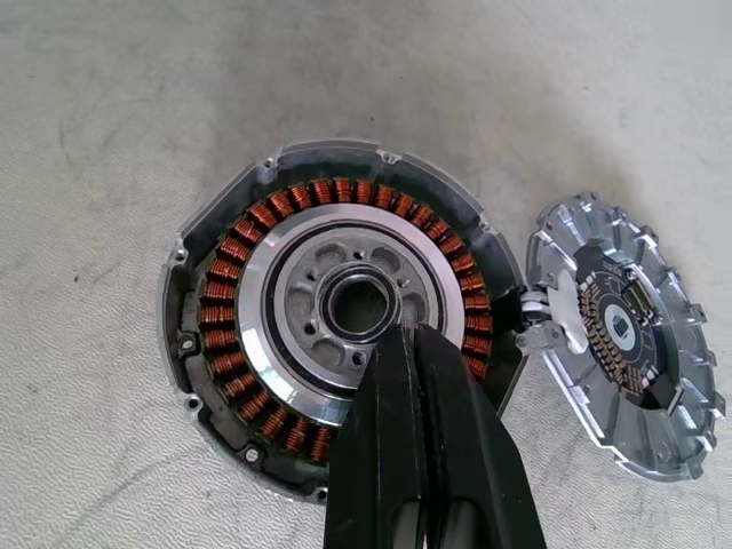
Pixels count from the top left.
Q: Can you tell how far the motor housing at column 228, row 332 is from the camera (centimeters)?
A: 10.6cm
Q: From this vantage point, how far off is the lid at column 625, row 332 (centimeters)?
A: 14.3cm
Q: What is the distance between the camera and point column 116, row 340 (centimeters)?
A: 10.9cm
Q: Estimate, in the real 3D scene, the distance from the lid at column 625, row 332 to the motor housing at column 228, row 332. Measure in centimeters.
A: 12.1cm
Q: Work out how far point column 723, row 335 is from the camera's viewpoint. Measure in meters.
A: 0.170m
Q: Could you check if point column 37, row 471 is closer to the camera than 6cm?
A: no
